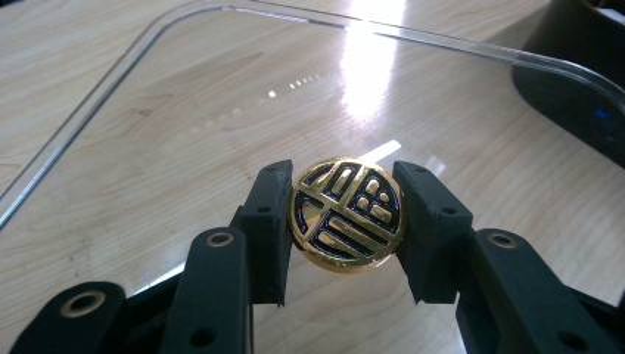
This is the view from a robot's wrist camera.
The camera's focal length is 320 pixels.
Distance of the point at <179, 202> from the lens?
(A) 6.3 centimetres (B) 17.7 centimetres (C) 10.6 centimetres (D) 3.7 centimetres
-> B
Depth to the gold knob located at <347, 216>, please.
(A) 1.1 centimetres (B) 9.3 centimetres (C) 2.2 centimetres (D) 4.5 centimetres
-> B
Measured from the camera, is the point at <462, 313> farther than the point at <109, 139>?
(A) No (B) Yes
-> A
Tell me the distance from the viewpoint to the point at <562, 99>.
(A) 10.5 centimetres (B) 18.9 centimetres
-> B
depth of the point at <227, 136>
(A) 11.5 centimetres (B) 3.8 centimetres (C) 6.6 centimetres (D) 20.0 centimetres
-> D
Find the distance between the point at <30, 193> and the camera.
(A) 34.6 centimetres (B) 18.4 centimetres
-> B
